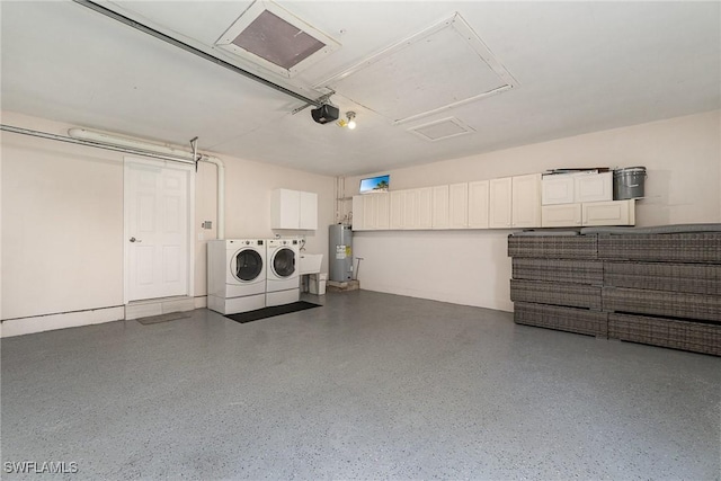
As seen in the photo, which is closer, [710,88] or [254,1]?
[254,1]

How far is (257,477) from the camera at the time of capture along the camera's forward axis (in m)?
1.42

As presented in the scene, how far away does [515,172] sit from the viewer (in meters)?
4.64

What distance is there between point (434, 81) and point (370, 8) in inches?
41.7

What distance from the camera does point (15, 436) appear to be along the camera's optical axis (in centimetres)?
170

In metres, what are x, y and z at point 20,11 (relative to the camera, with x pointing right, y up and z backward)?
(-2.15, 1.45, -1.88)

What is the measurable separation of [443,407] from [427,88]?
106 inches

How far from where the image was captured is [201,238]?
4.96 metres

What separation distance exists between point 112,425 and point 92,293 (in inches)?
119

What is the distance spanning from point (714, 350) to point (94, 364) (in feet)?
19.4

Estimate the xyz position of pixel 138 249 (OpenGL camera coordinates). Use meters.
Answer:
(-3.26, -0.13, -4.36)

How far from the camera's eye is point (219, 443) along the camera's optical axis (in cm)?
166

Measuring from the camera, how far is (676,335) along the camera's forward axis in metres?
3.09

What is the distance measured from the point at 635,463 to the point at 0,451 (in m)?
3.33

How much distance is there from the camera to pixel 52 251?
3.68 meters

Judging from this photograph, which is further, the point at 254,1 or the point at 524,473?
the point at 254,1

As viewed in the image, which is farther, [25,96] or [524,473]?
[25,96]

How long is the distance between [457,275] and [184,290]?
461cm

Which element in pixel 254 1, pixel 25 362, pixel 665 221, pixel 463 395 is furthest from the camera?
pixel 665 221

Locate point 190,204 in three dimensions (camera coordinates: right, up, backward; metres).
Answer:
(-2.76, 0.59, -4.83)

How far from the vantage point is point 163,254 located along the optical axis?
460 centimetres

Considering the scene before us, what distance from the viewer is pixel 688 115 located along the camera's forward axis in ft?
11.2

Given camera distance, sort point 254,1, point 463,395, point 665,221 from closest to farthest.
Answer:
point 254,1 < point 463,395 < point 665,221
